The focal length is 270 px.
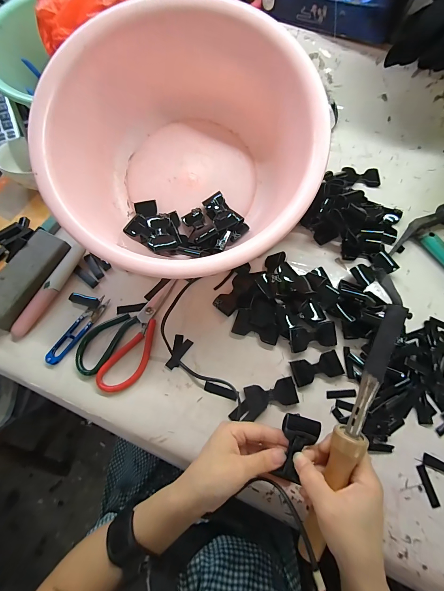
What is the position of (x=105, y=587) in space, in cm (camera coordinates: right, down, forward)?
(-12.3, 30.7, 28.9)

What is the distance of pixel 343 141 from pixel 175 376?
20.87 inches

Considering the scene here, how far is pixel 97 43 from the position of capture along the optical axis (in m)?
0.344

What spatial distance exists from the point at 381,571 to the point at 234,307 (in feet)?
0.971

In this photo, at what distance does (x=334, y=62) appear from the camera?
0.525 metres

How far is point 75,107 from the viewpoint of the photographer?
14.22 inches

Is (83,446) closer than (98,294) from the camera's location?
No

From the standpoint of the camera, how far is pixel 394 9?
45.3 cm

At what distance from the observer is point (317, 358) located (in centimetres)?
37.1

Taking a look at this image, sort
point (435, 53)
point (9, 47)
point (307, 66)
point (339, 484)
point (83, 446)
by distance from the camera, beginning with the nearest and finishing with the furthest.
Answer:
point (339, 484)
point (307, 66)
point (435, 53)
point (9, 47)
point (83, 446)

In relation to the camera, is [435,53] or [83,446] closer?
[435,53]

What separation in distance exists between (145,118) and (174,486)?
505mm

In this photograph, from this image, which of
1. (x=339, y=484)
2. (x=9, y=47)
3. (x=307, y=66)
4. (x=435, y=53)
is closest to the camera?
(x=339, y=484)

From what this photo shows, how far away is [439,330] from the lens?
1.251 ft

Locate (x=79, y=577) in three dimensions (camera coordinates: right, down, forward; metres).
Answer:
(-0.148, 0.292, 0.284)

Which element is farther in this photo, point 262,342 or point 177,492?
point 262,342

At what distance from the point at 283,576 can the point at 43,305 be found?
0.498 meters

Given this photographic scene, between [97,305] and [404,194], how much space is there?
0.548 metres

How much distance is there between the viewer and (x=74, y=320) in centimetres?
41.8

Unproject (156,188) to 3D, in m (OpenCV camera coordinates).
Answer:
(-0.106, -0.173, 0.443)

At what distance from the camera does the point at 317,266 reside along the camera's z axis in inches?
16.80

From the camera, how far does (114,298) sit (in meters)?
0.433

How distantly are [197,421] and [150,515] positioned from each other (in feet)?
0.370
